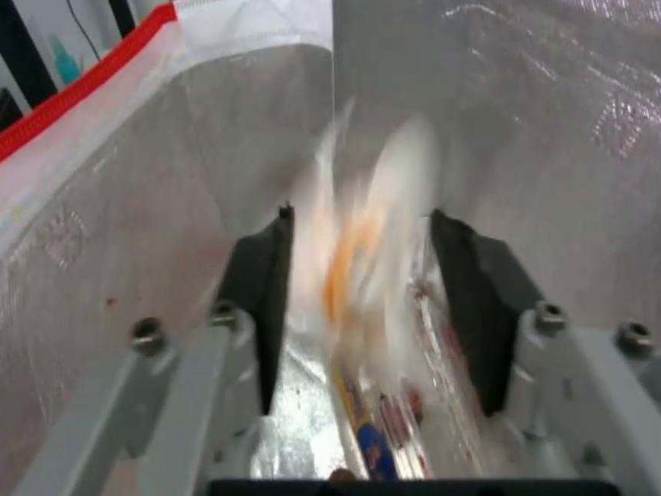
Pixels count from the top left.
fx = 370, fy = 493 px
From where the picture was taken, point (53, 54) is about 34.7 inches away.
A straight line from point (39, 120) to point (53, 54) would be 37.7 inches long.
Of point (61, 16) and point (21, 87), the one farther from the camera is point (61, 16).
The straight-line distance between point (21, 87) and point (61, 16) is 12.7 inches.
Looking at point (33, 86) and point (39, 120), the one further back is point (33, 86).
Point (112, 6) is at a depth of 44.5 inches.
